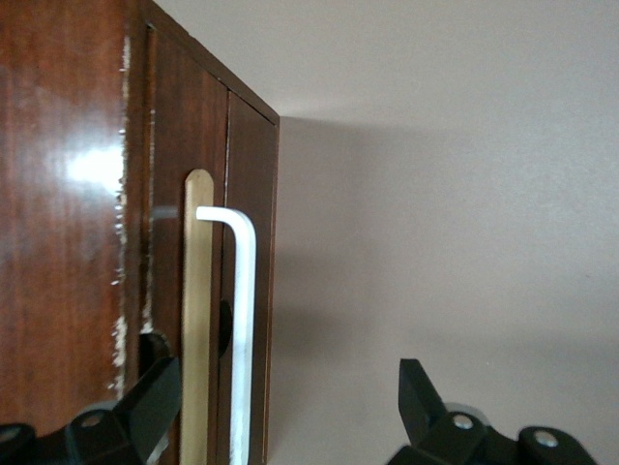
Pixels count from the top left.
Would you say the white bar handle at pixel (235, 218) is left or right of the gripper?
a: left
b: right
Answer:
a
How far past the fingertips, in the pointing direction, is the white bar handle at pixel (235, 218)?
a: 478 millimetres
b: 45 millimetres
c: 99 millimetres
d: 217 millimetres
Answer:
b
